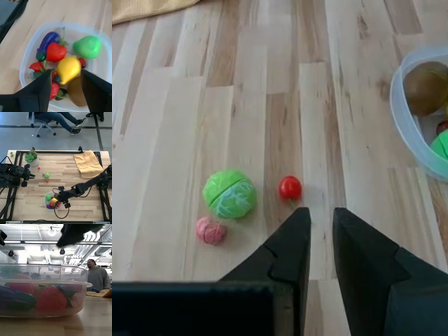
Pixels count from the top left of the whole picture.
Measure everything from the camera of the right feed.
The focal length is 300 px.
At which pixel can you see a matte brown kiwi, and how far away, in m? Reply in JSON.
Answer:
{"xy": [427, 84], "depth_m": 0.305}

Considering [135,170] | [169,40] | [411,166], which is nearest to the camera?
[411,166]

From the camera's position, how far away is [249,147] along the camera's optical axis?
1.139ft

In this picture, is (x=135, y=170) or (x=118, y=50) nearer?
(x=135, y=170)

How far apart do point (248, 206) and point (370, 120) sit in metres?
0.17

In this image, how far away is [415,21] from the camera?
1.353 feet

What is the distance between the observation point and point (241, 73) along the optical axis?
403mm

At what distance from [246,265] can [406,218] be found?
0.849 feet

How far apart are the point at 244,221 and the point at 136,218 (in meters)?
0.12

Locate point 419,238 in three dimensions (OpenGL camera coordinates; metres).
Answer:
(0.132, -0.067, -0.276)

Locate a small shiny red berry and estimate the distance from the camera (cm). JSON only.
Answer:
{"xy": [289, 188], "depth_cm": 30.0}

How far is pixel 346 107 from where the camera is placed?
35.7 cm

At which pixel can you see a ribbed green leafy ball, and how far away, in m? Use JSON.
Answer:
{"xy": [228, 194], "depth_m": 0.282}

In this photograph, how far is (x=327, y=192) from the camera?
1.016ft

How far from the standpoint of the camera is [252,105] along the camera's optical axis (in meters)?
0.38

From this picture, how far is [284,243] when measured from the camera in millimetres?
75

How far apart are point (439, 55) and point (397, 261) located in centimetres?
34.0

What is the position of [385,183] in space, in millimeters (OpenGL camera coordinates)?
(109, -16, -306)

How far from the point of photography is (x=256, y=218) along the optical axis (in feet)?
1.00

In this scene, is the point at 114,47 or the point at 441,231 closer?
the point at 441,231
